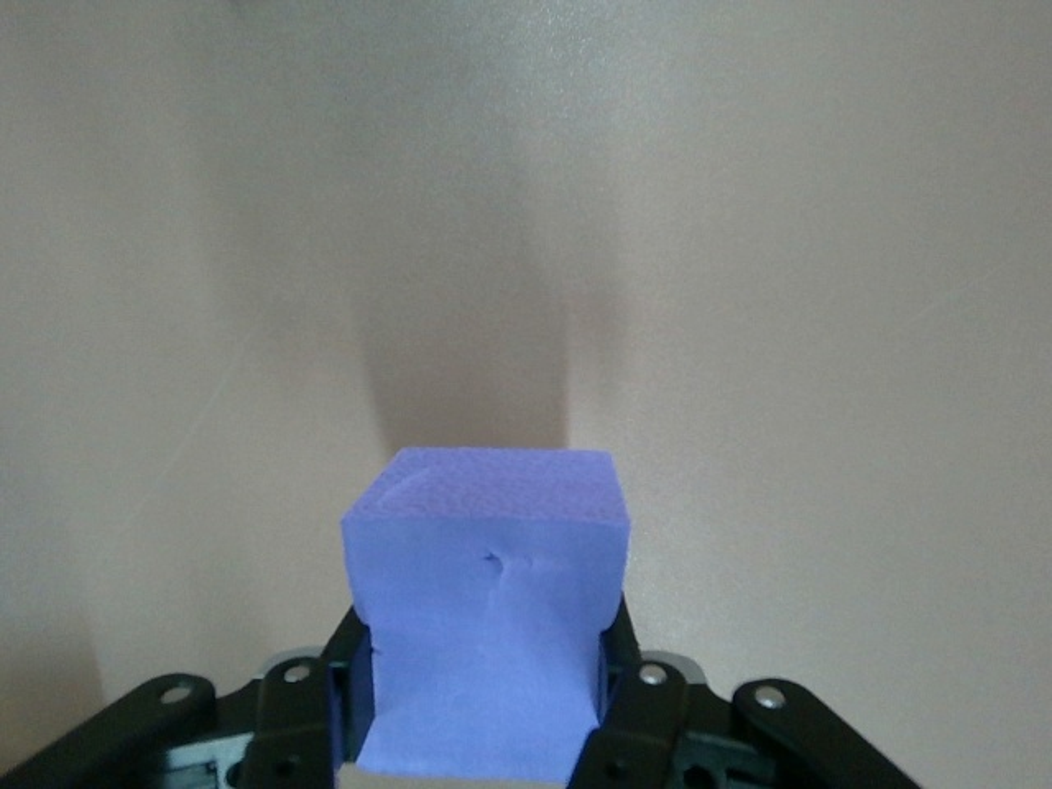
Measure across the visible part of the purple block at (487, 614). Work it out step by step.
Actual span ≈ 5.3 cm
Endpoints: (356, 611), (613, 617)
Span in pixels = √((613 - 356)² + (617 - 611)²) = 257 px
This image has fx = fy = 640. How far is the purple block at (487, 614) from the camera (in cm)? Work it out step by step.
Depth = focal length · actual span / span in pixels = 640 · 5.3 / 257 = 13.2 cm
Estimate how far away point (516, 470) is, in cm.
15.7
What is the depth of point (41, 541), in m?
0.244
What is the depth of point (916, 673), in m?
0.251
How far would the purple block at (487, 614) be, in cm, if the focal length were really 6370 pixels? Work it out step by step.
Depth = focal length · actual span / span in pixels = 6370 · 5.3 / 257 = 131.4 cm
